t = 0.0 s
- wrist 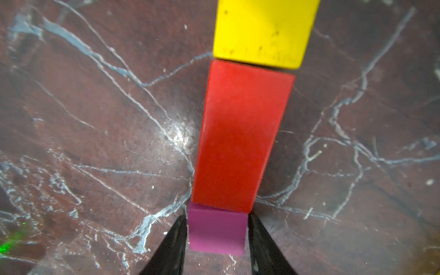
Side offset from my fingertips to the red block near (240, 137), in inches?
right 0.3

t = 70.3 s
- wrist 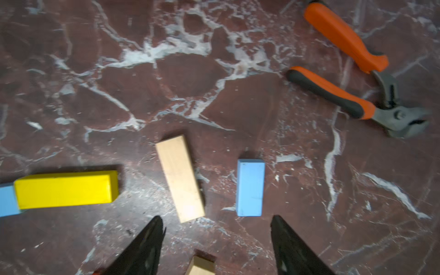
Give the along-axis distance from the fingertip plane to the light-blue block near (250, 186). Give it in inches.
2.8

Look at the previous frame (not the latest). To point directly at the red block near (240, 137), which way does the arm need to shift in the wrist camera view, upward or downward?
up

